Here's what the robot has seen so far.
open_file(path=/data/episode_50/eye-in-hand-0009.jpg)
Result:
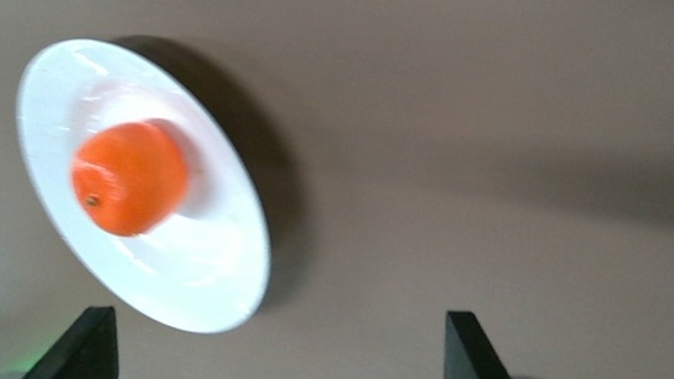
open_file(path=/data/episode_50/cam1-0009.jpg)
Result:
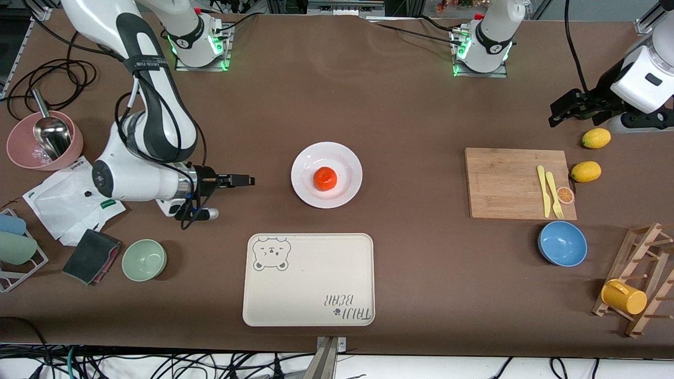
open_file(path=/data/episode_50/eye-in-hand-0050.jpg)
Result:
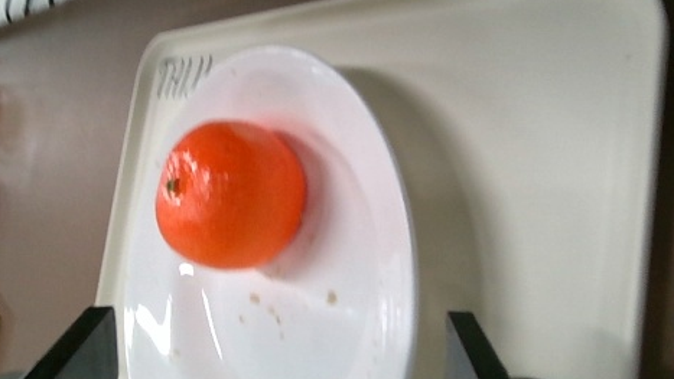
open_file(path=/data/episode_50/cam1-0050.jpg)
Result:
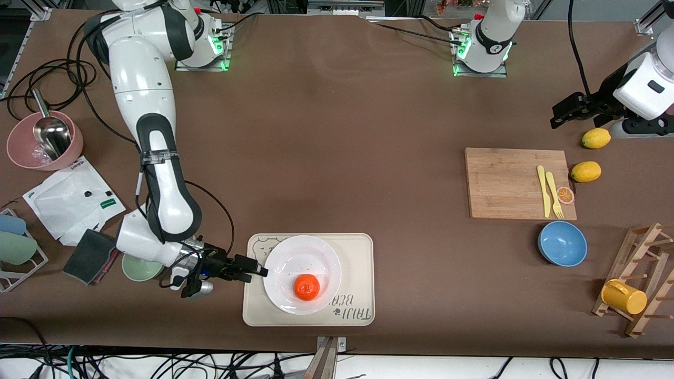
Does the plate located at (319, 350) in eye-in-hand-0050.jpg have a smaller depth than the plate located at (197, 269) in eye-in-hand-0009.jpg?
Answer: yes
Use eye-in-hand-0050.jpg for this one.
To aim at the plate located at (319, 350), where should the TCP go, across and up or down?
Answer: right 1.0 cm, then down 5.9 cm
